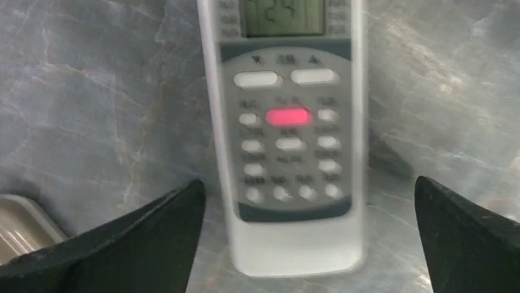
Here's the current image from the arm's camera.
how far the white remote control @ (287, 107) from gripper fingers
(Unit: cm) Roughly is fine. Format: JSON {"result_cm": 4}
